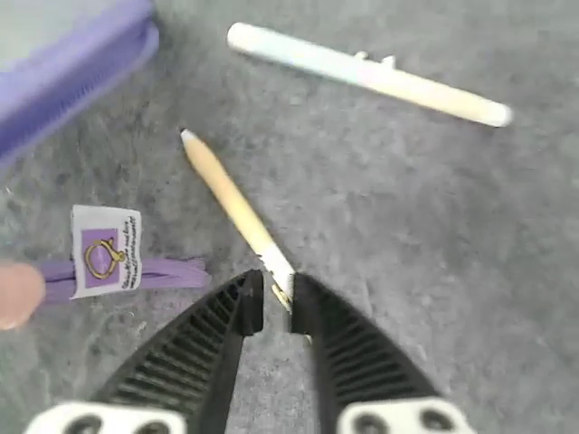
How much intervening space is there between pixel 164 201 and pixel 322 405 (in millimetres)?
148

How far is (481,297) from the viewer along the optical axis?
21.5 centimetres

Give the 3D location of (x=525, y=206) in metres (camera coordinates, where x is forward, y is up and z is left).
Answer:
(0.217, 0.006, -0.120)

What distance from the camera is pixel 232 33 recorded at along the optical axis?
0.662 ft

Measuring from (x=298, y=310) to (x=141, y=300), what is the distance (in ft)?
0.374

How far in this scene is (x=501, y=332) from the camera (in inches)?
8.50

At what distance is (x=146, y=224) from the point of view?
0.203 m

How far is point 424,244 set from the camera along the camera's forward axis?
0.213m

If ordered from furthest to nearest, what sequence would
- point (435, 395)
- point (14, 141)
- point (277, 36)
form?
point (277, 36) > point (14, 141) > point (435, 395)

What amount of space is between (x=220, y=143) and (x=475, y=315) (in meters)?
0.160

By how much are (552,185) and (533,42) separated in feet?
0.252

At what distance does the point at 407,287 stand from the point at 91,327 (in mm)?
160

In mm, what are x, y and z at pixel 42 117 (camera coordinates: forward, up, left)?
(175, 43, 110)

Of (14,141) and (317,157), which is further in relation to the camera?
(317,157)

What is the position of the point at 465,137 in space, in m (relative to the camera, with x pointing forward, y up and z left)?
(0.215, 0.042, -0.087)

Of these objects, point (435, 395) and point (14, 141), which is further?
point (14, 141)

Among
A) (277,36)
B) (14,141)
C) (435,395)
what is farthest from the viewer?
(277,36)

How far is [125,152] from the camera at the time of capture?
0.663 ft

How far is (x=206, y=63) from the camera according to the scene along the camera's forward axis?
0.205 metres

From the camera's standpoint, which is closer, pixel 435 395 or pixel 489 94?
pixel 435 395

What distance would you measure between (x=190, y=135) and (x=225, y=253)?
6.2 centimetres

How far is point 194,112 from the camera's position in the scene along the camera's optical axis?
20.5cm

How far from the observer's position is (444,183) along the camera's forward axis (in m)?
0.214
